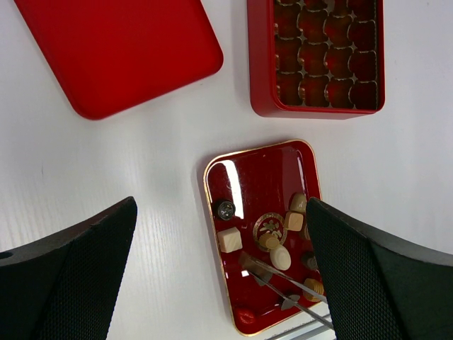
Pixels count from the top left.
If a conveyor moved the red lid sideways until it reached the gripper, would it carry the red lid right or left in the camera image?
=> right
Dragging the red compartment box near (x=323, y=79) to the right in the image: away from the centre or toward the centre?
=> away from the centre
